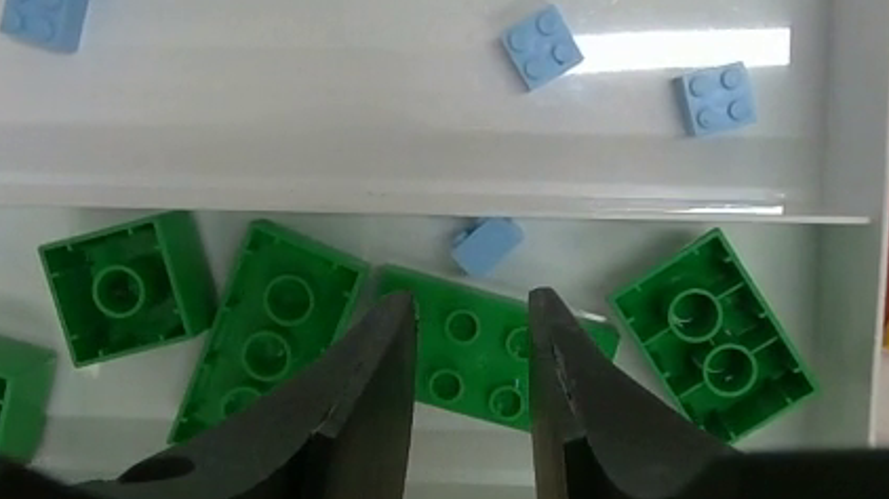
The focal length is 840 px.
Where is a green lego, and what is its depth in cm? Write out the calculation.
Location: (129, 285)
Opposite edges: (113, 225), (147, 349)
Span in pixels = √((147 − 113)² + (349 − 225)²) = 129 px
True span ≈ 3.2 cm
Depth = focal length × true span ÷ span in pixels = 840 × 3.2 ÷ 129 = 20.8 cm
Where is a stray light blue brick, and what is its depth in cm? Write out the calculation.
Location: (487, 245)
Opposite edges: (460, 268), (504, 217)
Span in pixels = √((504 − 460)² + (268 − 217)²) = 67 px
True span ≈ 1.7 cm
Depth = focal length × true span ÷ span in pixels = 840 × 1.7 ÷ 67 = 21.3 cm
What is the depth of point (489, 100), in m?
0.220
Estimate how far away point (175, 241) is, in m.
0.206
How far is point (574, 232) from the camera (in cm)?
22.2
